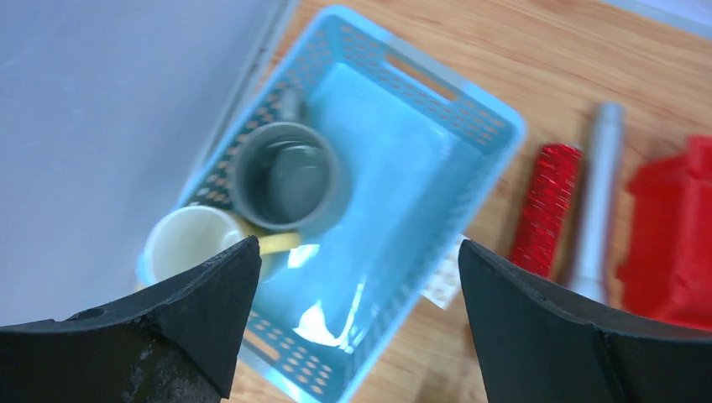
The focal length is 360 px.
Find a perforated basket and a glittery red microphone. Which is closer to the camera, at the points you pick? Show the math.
Perforated basket: at (423, 134), depth ≈ 39.0 cm
Glittery red microphone: at (550, 191), depth ≈ 34.4 cm
Compare the depths: 34.4 < 39.0
Answer: glittery red microphone
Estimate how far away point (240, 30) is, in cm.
41.1
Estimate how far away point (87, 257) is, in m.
0.34
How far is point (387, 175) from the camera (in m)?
0.39
